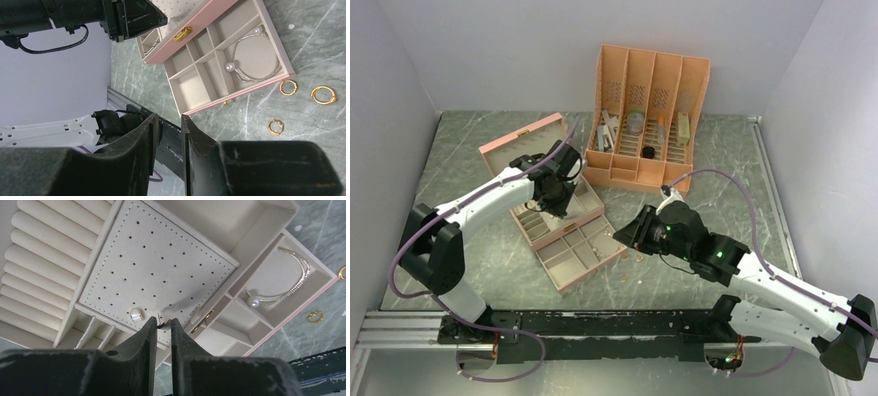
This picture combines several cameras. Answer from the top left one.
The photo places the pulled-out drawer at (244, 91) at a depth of 259 mm.
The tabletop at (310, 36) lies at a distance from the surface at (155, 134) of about 225 mm.
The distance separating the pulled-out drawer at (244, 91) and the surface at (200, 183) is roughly 223 mm.
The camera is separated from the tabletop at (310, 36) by 218 mm.
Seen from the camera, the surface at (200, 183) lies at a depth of 59 mm.
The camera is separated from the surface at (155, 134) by 142 mm.
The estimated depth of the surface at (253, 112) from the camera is 283 mm.
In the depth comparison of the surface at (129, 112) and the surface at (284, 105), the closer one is the surface at (284, 105).
